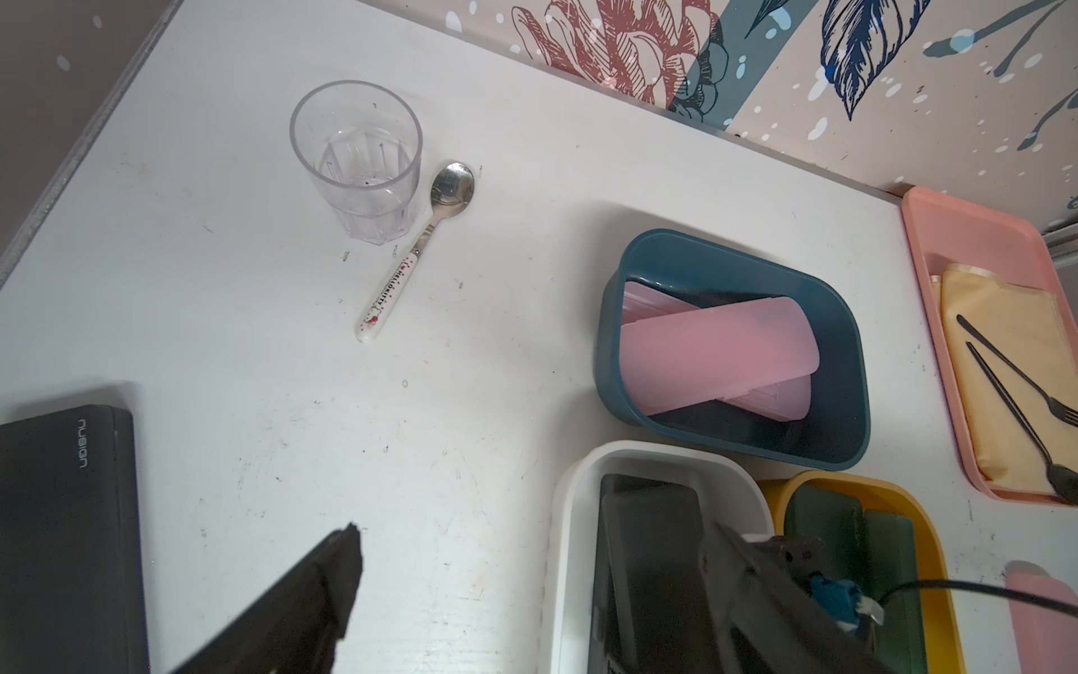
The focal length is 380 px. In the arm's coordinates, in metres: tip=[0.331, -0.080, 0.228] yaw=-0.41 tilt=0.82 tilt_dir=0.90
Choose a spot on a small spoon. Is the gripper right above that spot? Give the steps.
Small spoon: at (420, 245)
Going straight down, the gripper lands at: (460, 489)
Error right in the picture ≈ -0.045 m
Error up in the picture ≈ 0.190 m
Picture right, in the arm's axes = (cos(yaw), sin(yaw)) = (cos(-0.41), sin(-0.41)) = (0.917, -0.399)
Picture up, in the arm's axes = (-sin(yaw), cos(yaw)) = (0.399, 0.917)
Move = error right × picture right + error up × picture up = -0.045 × (0.917, -0.399) + 0.190 × (0.399, 0.917) = (0.035, 0.192) m
New position = tip + move = (0.331, -0.080) + (0.035, 0.192) = (0.366, 0.112) m
Length of the move = √(0.035² + 0.192²) = 0.195 m
Lined up (within 0.02 m)? 0.195 ≥ 0.02, so no
